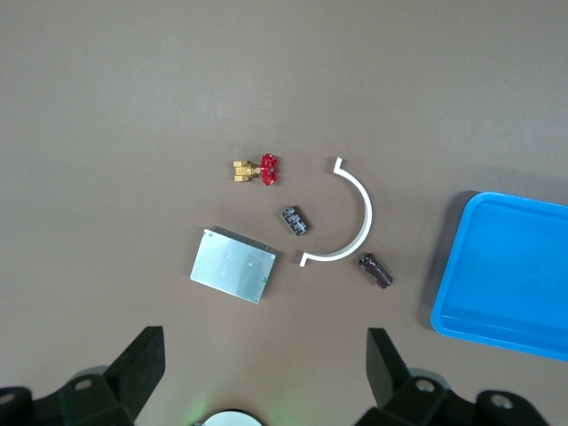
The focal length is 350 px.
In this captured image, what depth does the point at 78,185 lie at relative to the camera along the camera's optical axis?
0.62 metres

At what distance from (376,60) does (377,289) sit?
393 millimetres

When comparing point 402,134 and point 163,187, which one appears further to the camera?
point 163,187

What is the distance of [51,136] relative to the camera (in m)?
0.61

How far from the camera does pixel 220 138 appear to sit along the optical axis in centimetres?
59.2

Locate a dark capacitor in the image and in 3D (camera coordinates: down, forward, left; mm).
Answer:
(295, 222), at (9, 585, -15)

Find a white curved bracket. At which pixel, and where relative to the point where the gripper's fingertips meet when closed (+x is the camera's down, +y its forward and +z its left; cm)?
[368,214], offset (-6.6, 41.5, -14.8)

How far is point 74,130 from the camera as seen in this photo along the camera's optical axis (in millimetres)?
605

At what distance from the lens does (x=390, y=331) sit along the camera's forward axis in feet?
2.12

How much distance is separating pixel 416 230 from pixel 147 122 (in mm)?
505

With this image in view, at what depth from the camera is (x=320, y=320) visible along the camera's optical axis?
0.65m

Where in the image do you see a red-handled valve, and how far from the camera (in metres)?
(258, 170), 0.578 metres

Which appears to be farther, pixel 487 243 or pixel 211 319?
pixel 211 319

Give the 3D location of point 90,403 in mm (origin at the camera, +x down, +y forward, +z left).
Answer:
(52, 95, 55)

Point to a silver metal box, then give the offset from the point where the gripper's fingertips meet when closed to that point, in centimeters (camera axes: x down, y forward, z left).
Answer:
[232, 266], offset (2.4, 43.4, 8.3)

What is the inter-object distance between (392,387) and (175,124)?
22.50 inches

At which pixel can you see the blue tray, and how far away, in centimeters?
(506, 266), 60.3 centimeters

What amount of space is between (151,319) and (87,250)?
17.9 centimetres

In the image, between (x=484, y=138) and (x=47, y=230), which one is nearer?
(x=484, y=138)

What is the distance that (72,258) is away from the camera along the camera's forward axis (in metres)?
0.66

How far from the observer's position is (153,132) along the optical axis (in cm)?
59.7

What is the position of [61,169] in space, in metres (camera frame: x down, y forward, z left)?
(-0.087, 0.621, 0.410)
